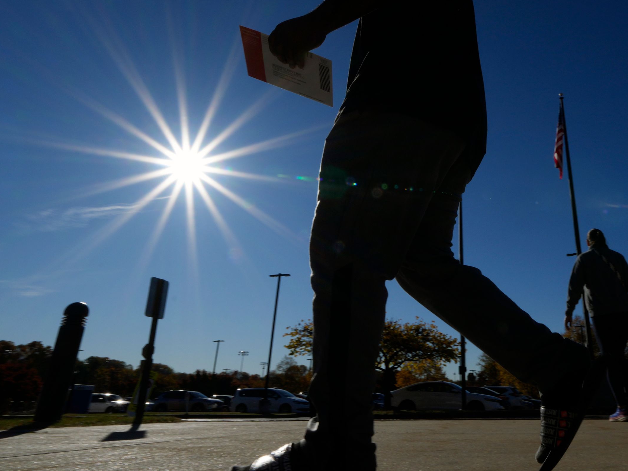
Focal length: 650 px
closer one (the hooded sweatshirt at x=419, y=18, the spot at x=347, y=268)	the spot at x=347, y=268
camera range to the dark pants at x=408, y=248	5.3 feet
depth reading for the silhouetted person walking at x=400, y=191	5.1 feet
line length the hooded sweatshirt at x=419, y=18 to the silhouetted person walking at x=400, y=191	1.6 feet
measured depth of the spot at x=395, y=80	5.4 feet
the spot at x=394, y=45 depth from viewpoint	5.6 feet
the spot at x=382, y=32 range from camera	5.7 feet
